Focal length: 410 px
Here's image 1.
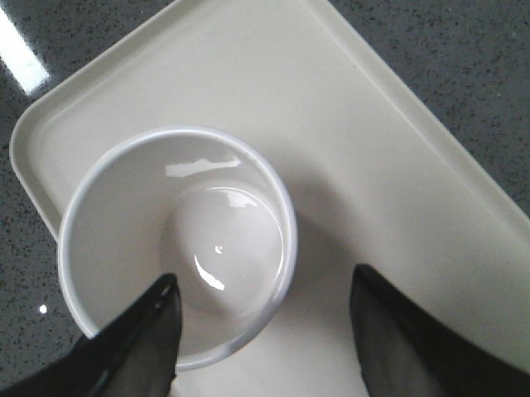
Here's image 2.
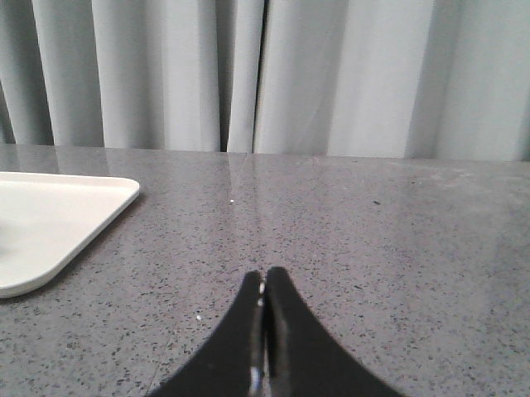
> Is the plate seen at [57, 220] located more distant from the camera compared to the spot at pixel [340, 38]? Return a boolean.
false
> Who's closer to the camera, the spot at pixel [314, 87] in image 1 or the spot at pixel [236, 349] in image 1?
the spot at pixel [236, 349] in image 1
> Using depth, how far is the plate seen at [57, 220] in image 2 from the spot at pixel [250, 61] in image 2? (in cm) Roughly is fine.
35 centimetres
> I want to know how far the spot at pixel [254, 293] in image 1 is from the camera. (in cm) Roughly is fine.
24 centimetres
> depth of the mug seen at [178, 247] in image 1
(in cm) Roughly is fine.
25 centimetres
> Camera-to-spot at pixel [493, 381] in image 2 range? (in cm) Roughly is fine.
22 centimetres
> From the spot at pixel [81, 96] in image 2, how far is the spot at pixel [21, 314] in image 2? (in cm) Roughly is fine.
49 centimetres
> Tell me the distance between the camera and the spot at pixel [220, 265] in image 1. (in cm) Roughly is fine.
24 centimetres
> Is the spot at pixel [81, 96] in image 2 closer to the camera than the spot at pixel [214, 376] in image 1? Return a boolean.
false
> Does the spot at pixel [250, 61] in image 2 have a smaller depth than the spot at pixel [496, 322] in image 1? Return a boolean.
false
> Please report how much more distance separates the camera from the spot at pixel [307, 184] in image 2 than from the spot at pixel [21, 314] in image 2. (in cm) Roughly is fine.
24 centimetres
